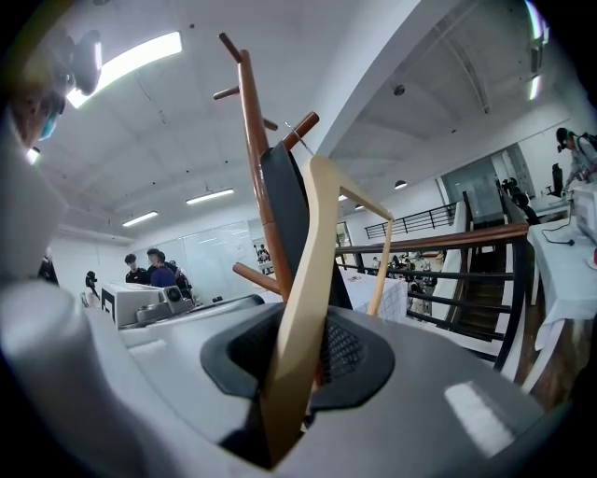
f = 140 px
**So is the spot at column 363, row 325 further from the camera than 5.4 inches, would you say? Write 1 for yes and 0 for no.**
0

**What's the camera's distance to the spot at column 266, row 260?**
About 4.588 metres

